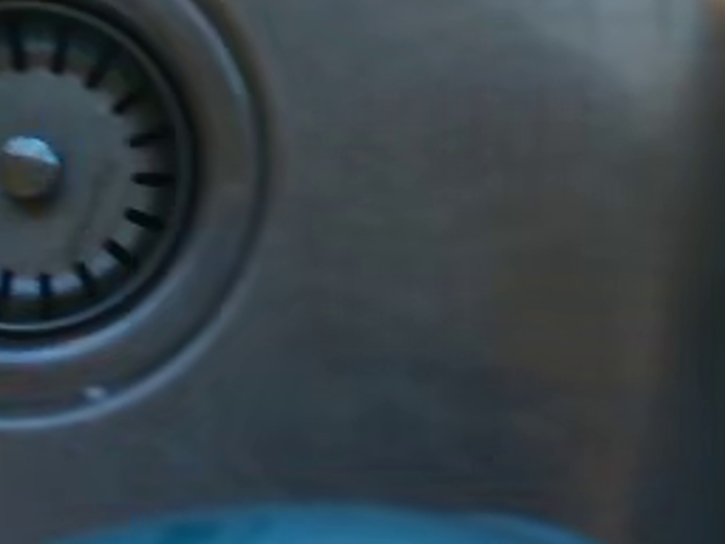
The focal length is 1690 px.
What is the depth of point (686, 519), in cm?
40.0
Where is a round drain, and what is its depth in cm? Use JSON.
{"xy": [18, 134], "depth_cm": 40.9}
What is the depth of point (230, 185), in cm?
40.7
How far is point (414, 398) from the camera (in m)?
0.403
